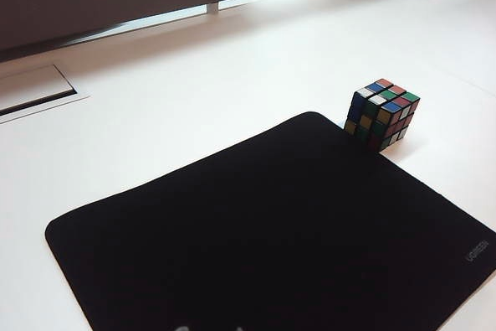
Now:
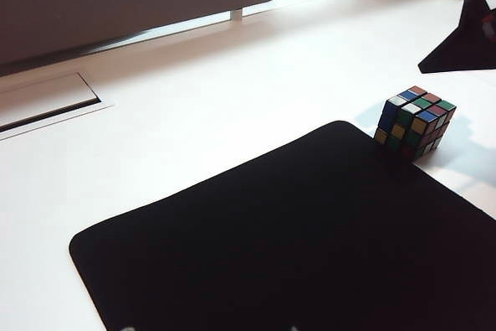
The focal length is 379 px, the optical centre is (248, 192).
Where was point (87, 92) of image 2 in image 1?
[63, 84]
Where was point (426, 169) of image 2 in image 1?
[393, 158]
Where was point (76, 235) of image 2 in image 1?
[52, 221]
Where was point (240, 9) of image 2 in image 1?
[216, 3]
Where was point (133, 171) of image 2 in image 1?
[109, 161]
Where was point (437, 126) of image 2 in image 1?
[401, 117]
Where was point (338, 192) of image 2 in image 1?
[308, 179]
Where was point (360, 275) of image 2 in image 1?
[327, 256]
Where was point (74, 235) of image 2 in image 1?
[50, 222]
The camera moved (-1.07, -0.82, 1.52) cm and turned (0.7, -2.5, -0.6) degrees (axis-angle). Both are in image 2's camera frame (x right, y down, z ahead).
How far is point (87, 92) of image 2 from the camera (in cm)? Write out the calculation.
Match in image 1: (63, 84)
Lens distortion: small
Corrected for the turn = (63, 84) rotated by (-0.7, 2.5, 0.6) degrees = (85, 89)
Disparity in y = 89 - 92 = -3 px, too small to triangulate
Depth by eye ~ 54.2 cm
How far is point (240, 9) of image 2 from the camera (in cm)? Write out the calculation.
Match in image 1: (216, 3)
Lens distortion: small
Corrected for the turn = (216, 3) rotated by (-0.7, 2.5, 0.6) degrees = (235, 9)
Disparity in x = 235 - 240 = -5 px, too small to triangulate
Depth by eye ~ 73.6 cm
